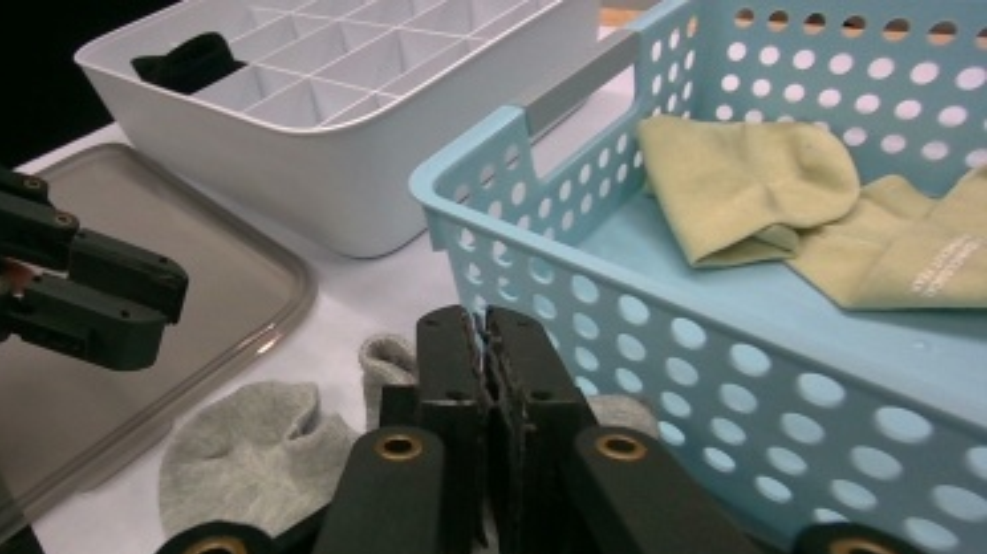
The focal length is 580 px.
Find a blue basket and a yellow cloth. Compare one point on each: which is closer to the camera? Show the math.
Blue basket: pixel (821, 401), depth ≈ 12.7 cm
Yellow cloth: pixel (754, 181), depth ≈ 25.3 cm
Compare the depths: 12.7 < 25.3
Closer: blue basket
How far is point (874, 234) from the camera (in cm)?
24.0
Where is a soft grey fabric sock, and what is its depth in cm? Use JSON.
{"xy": [253, 457], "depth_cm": 22.1}
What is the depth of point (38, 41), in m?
0.857
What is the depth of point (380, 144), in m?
0.256
